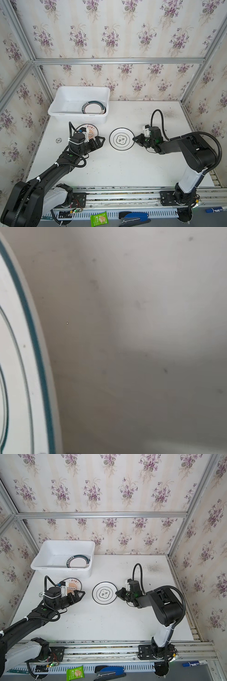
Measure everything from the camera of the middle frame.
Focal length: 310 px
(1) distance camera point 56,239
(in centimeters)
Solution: 11.7
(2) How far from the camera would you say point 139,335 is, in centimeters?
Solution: 9.7
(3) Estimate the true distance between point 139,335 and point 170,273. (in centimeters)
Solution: 2.0
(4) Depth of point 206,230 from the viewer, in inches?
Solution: 3.1
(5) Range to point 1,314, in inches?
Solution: 5.2
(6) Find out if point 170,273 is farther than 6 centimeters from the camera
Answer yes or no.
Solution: yes
